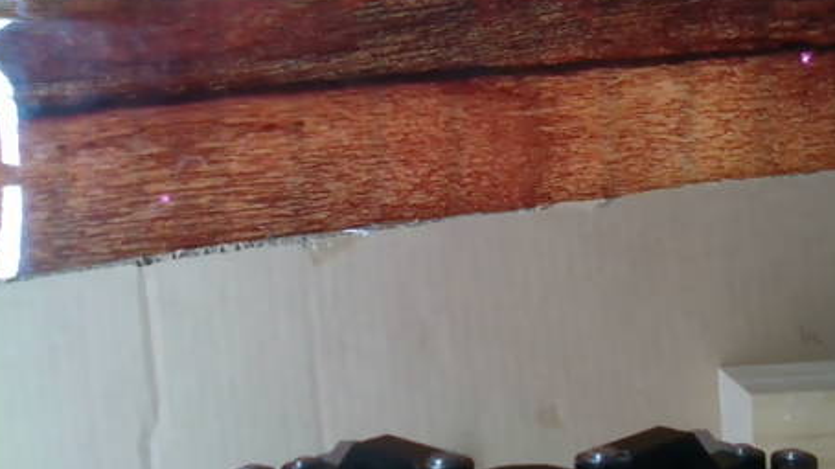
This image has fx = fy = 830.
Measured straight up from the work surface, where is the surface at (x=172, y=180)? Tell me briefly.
Relative to the work surface, the height of the surface at (x=172, y=180) is 0.000 meters.
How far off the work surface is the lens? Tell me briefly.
The lens's height over the work surface is 0.414 meters.
